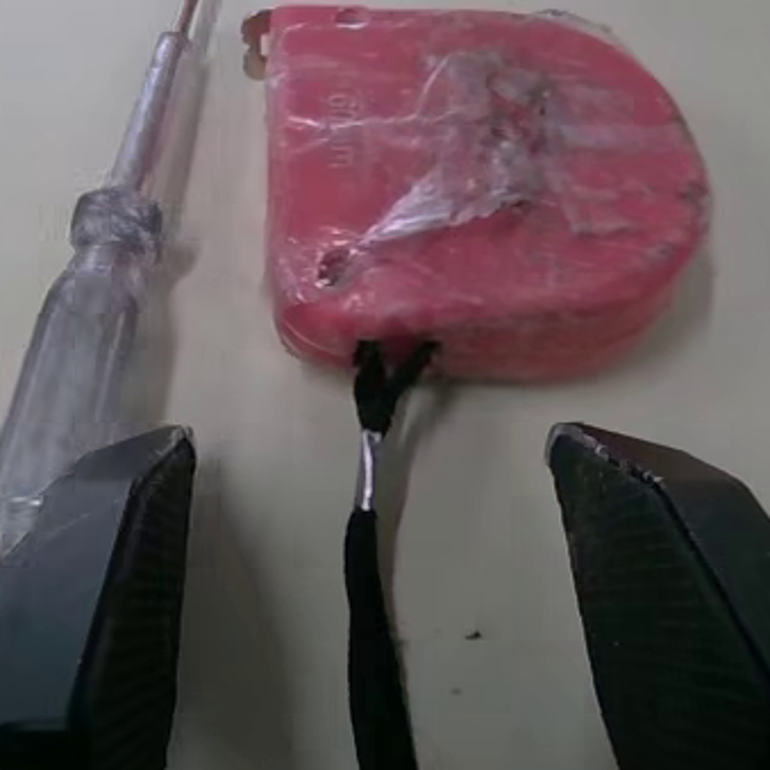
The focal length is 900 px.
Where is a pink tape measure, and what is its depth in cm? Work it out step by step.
Location: (487, 207)
Edge pixels: (266, 194), (709, 194)
Size in the image = 709 - 266 = 443 px
Real size ≈ 5.8 cm
Depth = focal length · real size / size in the image = 900 · 5.8 / 443 = 11.8 cm
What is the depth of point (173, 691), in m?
0.094
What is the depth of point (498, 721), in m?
0.091
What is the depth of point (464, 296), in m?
0.108
